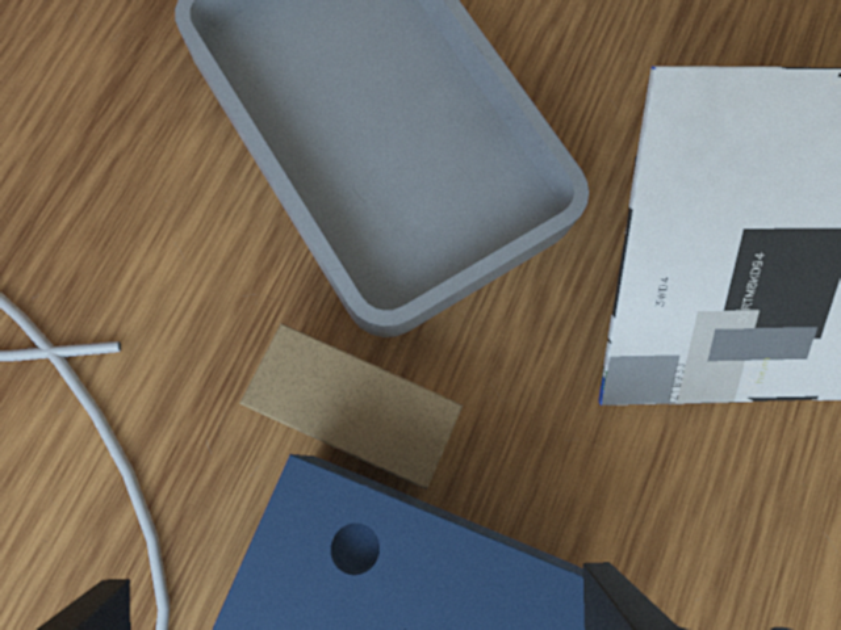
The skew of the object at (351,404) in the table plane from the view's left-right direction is 24 deg.
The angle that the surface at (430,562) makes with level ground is 0 deg.
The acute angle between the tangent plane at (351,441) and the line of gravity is 90 deg.
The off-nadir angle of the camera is 14 deg.
